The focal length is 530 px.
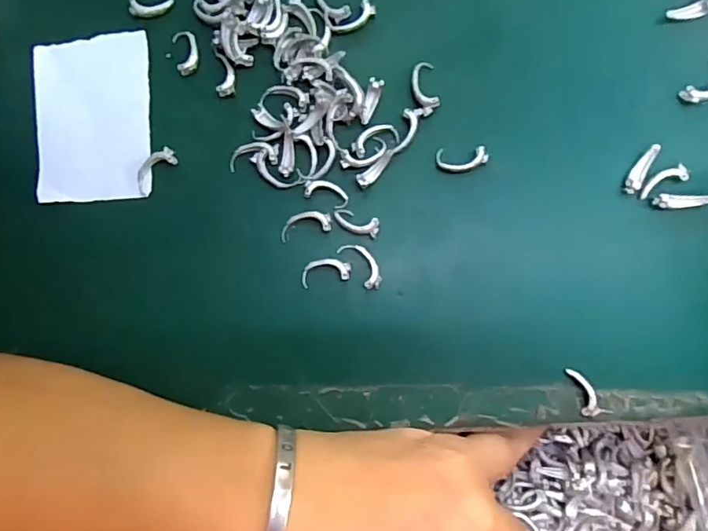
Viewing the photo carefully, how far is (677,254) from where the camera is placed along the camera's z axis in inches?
9.34

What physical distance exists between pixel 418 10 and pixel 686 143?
0.414 ft

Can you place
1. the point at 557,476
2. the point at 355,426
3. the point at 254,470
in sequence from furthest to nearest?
the point at 557,476, the point at 355,426, the point at 254,470

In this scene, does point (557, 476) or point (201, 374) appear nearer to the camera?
point (201, 374)

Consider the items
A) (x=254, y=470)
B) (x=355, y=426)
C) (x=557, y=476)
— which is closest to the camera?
(x=254, y=470)

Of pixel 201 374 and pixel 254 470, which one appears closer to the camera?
pixel 254 470

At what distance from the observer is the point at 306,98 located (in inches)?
9.30

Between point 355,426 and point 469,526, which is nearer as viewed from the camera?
point 469,526

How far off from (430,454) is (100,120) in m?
0.202

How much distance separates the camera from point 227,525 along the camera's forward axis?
6.87 inches

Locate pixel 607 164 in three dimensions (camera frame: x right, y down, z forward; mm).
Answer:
(106, -42, 237)

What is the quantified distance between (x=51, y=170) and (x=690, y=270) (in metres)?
0.284

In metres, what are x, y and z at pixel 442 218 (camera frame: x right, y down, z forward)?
(0.038, -0.020, 0.238)

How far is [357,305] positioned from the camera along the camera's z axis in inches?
9.25

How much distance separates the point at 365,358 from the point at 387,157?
0.290ft

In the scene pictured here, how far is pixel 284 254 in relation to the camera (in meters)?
0.234

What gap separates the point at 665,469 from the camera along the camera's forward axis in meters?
0.308

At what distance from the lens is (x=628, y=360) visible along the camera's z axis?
23.4 centimetres

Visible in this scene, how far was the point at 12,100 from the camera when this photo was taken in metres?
0.239

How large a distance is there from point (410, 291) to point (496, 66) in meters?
0.104

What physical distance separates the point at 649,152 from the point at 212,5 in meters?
0.199

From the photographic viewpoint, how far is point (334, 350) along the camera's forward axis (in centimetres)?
23.3

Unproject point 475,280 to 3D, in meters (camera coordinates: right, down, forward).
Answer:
(0.052, 0.007, 0.237)
